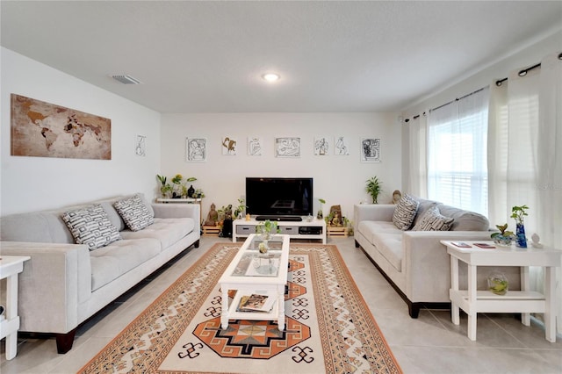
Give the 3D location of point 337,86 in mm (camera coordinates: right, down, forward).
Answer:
(772, -1371, 3475)

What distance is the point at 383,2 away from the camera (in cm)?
174

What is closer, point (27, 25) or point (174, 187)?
point (27, 25)

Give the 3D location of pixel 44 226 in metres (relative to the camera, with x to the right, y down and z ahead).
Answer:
(-2.18, 0.37, 2.35)

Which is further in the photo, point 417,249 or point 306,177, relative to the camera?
point 306,177

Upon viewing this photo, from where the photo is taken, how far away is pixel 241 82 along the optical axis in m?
3.35

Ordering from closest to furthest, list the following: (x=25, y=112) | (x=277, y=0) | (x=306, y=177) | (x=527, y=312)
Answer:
1. (x=277, y=0)
2. (x=527, y=312)
3. (x=25, y=112)
4. (x=306, y=177)

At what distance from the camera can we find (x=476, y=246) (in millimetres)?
2066

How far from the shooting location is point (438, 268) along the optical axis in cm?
223

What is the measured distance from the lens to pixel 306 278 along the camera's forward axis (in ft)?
9.93

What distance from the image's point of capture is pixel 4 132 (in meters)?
2.39

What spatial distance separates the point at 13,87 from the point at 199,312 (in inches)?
111

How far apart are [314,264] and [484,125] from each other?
2.59 metres

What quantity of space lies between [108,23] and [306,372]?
289 centimetres

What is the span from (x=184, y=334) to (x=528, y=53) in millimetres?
3865

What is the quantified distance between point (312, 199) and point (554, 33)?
356 cm

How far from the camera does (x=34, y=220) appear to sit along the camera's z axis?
230cm

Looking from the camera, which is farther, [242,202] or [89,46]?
[242,202]

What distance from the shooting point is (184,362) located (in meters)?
1.69

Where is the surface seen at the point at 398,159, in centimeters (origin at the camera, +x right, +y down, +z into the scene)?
(236, -56, 514)

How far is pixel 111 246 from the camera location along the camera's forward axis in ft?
8.82

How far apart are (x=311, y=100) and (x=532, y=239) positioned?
3.20 meters

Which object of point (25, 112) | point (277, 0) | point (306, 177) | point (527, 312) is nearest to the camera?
point (277, 0)
